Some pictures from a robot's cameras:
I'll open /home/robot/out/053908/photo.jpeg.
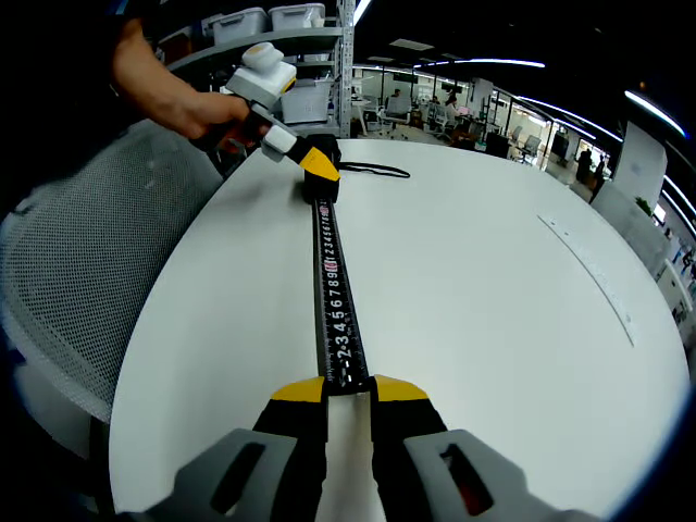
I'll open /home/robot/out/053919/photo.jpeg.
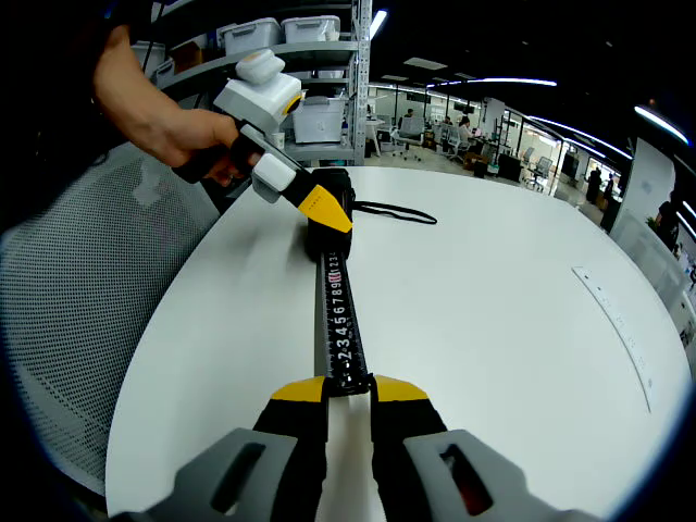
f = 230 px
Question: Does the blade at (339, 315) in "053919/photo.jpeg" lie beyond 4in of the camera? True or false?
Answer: True

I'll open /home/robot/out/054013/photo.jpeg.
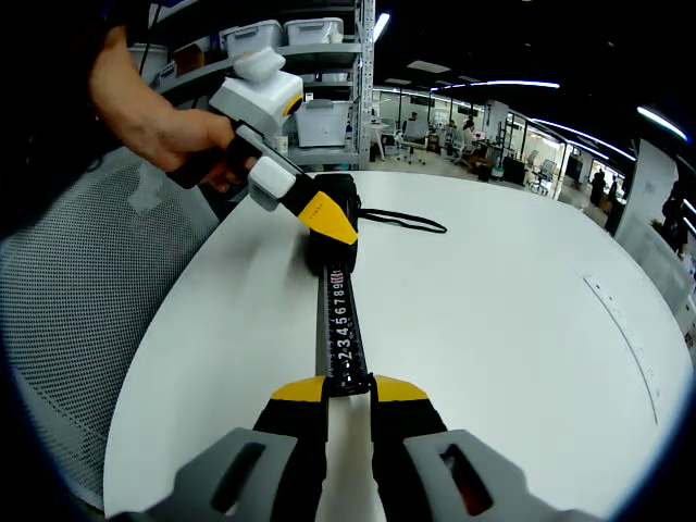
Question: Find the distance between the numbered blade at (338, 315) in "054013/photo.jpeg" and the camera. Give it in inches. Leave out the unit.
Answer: 6.1

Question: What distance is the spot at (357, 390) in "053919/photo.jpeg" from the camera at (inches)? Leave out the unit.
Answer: 4.4

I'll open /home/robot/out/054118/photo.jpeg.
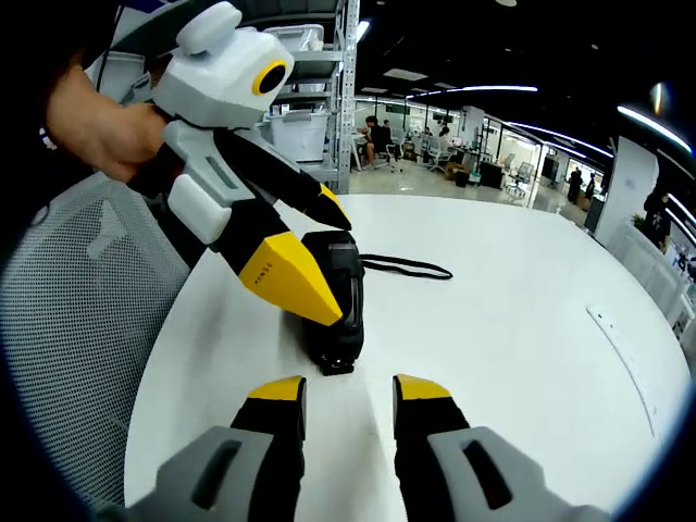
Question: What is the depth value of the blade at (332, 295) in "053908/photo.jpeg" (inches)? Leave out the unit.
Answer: 6.5

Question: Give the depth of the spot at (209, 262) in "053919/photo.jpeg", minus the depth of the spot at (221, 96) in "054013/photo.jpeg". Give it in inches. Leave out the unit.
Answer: 4.2

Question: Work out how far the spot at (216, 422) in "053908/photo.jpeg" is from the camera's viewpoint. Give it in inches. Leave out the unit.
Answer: 3.9

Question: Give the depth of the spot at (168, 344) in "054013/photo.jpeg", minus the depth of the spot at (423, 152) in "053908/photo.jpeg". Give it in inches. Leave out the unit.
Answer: -15.0

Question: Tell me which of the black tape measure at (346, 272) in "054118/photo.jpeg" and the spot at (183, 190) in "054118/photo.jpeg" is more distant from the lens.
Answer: black tape measure at (346, 272) in "054118/photo.jpeg"

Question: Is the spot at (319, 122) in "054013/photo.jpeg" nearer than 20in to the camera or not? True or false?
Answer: False

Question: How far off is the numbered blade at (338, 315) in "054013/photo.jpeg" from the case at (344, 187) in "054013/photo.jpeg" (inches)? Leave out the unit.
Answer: 4.7

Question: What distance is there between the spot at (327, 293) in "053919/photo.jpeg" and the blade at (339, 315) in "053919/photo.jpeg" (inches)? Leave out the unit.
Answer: 1.1

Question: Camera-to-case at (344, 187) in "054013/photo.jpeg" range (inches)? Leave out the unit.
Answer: 8.1

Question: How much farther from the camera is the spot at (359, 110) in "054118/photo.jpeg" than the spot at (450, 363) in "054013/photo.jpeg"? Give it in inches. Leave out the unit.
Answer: 190.7

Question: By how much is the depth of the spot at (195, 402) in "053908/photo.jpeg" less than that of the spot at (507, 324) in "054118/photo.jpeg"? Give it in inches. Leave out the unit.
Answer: 3.9

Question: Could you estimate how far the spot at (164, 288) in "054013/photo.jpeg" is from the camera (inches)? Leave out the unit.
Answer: 8.8

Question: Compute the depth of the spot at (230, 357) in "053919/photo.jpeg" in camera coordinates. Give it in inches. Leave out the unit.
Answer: 5.8

